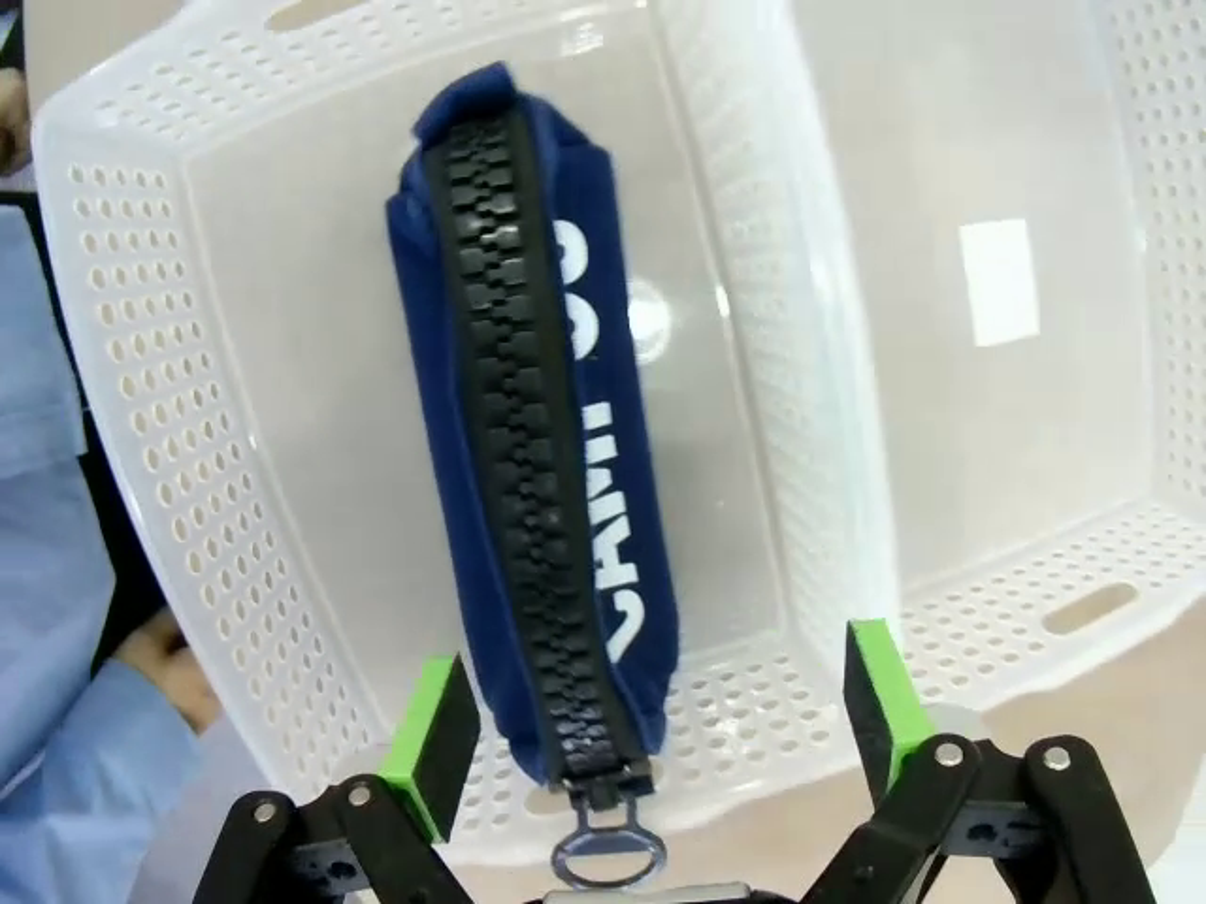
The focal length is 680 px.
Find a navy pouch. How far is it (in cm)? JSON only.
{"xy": [504, 217], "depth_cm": 14.5}
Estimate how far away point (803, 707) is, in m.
0.241
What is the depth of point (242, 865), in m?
0.077
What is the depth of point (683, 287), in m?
0.238
